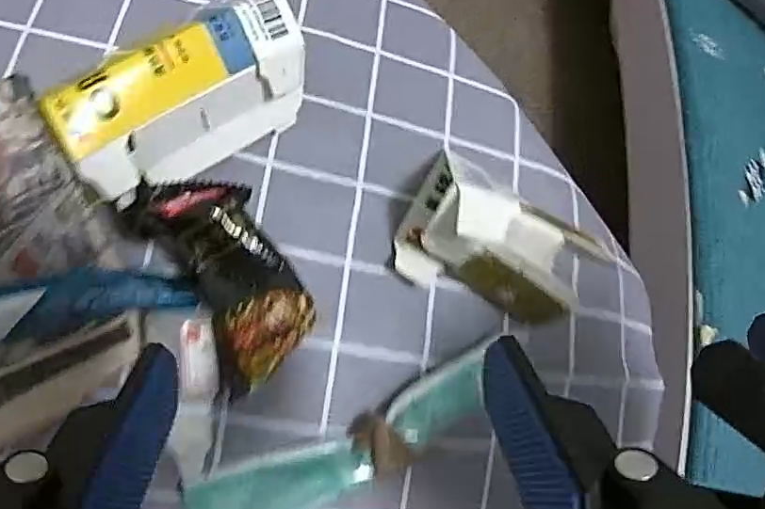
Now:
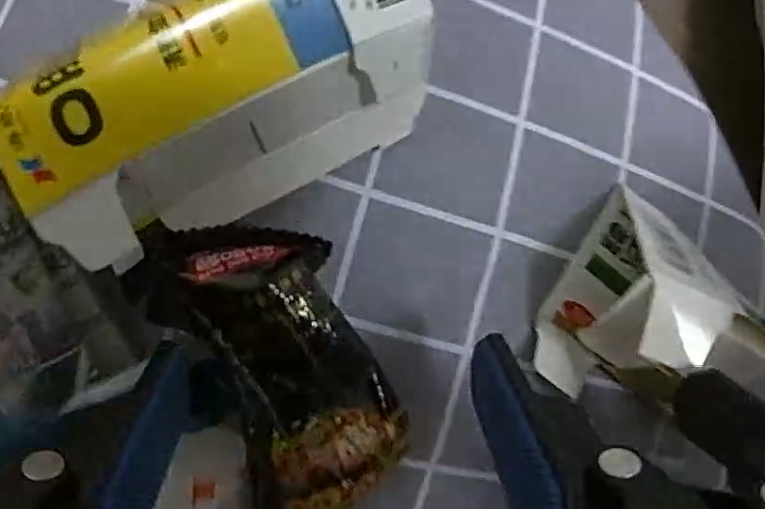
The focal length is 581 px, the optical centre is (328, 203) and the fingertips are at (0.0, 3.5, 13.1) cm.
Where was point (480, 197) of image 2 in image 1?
[345, 162]
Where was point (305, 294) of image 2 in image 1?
[239, 216]
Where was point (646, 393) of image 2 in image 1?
[487, 290]
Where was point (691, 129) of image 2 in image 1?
[500, 112]
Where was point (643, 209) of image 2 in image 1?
[459, 160]
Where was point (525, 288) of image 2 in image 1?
[384, 220]
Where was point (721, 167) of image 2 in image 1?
[526, 136]
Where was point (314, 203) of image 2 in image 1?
[236, 168]
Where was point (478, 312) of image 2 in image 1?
[352, 236]
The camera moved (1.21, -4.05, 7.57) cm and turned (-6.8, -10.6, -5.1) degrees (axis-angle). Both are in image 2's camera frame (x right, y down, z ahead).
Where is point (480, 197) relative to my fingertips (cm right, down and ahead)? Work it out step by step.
Same point in image 1: (345, 162)
Lens distortion: small
With the camera's turn undone = (345, 162) rotated by (6.8, 10.6, 5.1) degrees = (462, 97)
Disparity in y = 97 - 197 = -100 px
Pixels from centre = 97 - 203 = -106 px
Depth = (focal length * move down - pixels from centre * move ahead) / disparity = (581 * (-4.05) - (-106) * 7.57) / (-100) = (-2353.05 - (-802.42)) / (-100) = -1550.63 / (-100) = 15.5 cm
Right of the camera ~ 4.2 cm
Down from the camera ~ -0.2 cm
Offset = (right, down, depth) - fingertips = (4.2, -0.2, 15.5) - (0.0, 3.5, 13.1) = (4.2, -3.7, 2.4) cm
Between the fingers? no
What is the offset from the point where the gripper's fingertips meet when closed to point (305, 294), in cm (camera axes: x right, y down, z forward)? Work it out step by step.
Same point in image 1: (239, 216)
Lens distortion: small
With the camera's turn undone = (239, 216) rotated by (6.8, 10.6, 5.1) degrees = (349, 144)
Disparity in y = 144 - 294 = -150 px
Pixels from centre = 144 - 203 = -59 px
Depth = (focal length * move down - pixels from centre * move ahead) / disparity = (581 * (-4.05) - (-59) * 7.57) / (-150) = (-2353.05 - (-446.63)) / (-150) = -1906.42 / (-150) = 12.7 cm
Right of the camera = (x - centre x) * depth / focal length = (305 - 328) * 12.7 / 581 = -0.5 cm
Down from the camera = (y - centre y) * depth / focal length = (294 - 203) * 12.7 / 581 = 2.0 cm
Offset = (right, down, depth) - fingertips = (-0.5, 2.0, 12.7) - (0.0, 3.5, 13.1) = (-0.5, -1.5, -0.4) cm
Between the fingers? maybe
